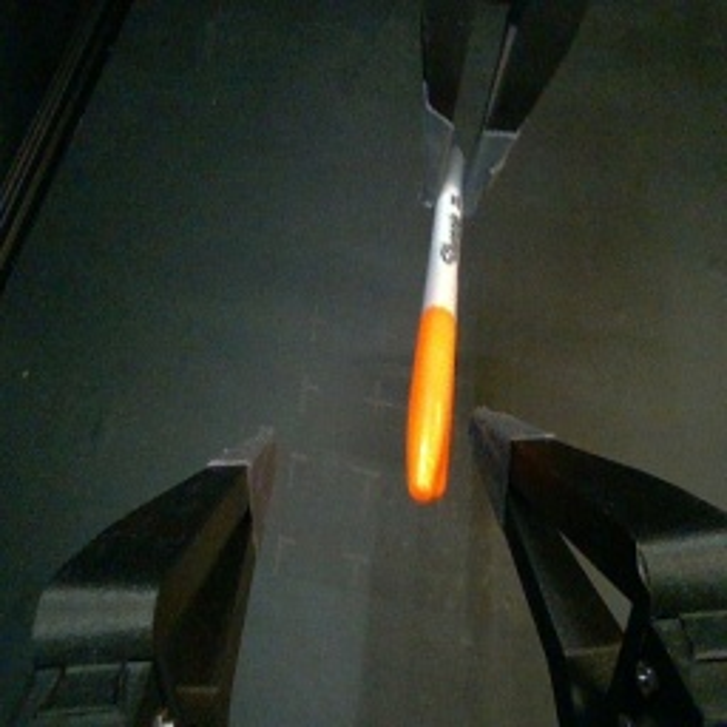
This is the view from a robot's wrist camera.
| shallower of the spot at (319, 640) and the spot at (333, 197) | spot at (319, 640) |
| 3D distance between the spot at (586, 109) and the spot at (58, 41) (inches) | 19 |
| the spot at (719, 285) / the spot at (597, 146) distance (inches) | 5 |
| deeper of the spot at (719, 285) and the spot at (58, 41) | spot at (58, 41) |
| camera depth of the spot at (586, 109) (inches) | 15 |
